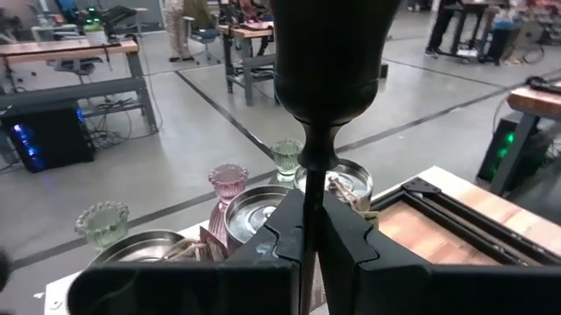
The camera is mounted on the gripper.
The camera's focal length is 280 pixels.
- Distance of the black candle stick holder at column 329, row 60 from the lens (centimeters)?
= 6.9
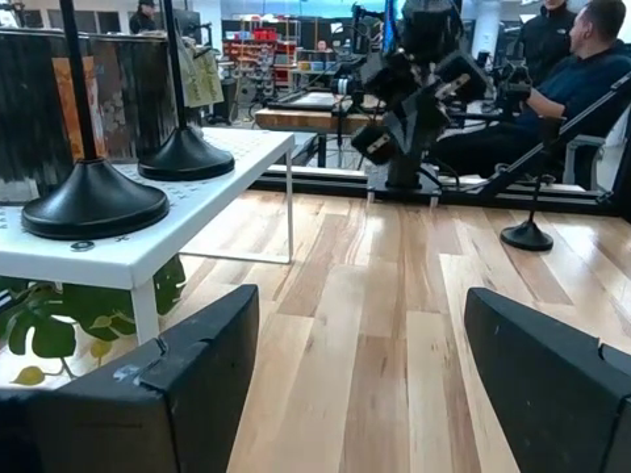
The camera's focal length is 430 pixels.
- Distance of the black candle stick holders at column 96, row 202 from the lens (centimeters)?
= 22.1
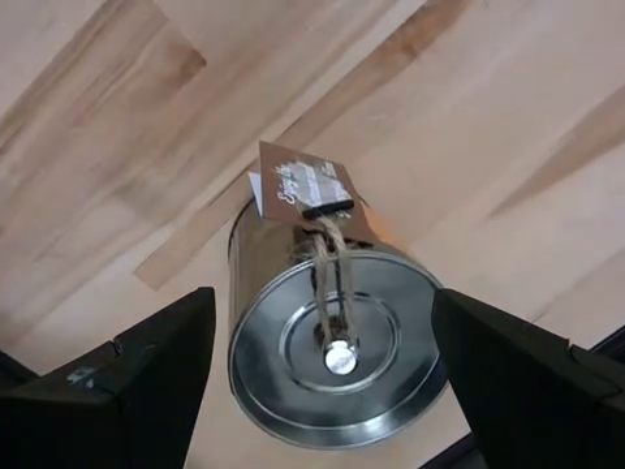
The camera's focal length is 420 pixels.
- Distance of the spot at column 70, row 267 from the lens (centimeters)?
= 21.6
